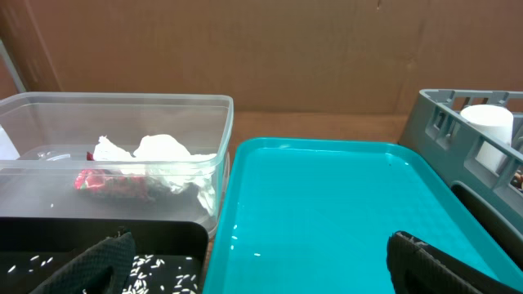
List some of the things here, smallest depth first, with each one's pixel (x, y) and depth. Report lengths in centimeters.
turquoise tray: [298, 216]; 33.0 cm
white cup: [495, 121]; 34.0 cm
white cloth: [158, 147]; 35.7 cm
gray plastic basket: [439, 133]; 39.7 cm
clear plastic container: [46, 138]; 41.5 cm

